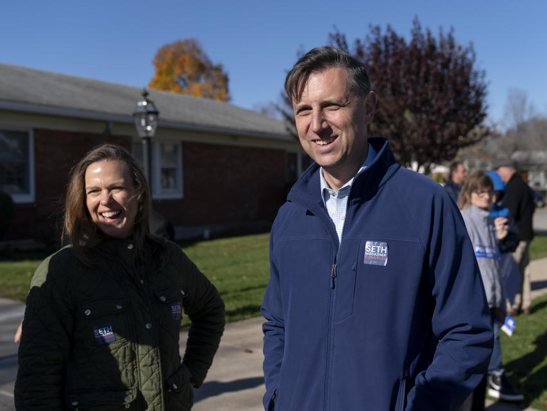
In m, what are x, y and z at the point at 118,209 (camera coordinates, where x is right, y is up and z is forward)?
(-0.68, -0.02, 2.38)

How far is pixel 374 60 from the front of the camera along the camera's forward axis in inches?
611

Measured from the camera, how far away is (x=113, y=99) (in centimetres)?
1759

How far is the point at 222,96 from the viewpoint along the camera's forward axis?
47724mm

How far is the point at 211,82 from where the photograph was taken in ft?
157

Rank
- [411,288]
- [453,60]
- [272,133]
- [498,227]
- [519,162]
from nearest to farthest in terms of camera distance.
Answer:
[411,288] → [498,227] → [453,60] → [272,133] → [519,162]

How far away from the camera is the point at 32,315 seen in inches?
83.4

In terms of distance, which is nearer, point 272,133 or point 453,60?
point 453,60

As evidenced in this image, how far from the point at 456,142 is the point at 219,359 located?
11833 mm

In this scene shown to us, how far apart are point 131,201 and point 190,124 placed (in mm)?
15258

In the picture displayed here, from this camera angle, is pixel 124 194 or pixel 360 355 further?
pixel 124 194

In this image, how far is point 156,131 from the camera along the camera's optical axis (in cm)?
1695

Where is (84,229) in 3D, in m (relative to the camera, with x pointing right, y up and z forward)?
(-0.81, -0.10, 2.34)

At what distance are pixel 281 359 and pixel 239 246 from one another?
13394mm

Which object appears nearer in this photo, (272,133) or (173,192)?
(173,192)

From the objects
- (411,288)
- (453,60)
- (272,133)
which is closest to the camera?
(411,288)

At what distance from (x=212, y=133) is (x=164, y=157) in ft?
7.13

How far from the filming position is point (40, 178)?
1418 centimetres

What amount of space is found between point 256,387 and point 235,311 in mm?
2801

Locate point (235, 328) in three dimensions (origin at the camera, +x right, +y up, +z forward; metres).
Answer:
(-0.50, -1.59, 7.02)

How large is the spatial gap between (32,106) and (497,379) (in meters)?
12.3

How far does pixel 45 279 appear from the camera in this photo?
219 cm

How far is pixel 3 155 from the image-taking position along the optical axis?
13623mm
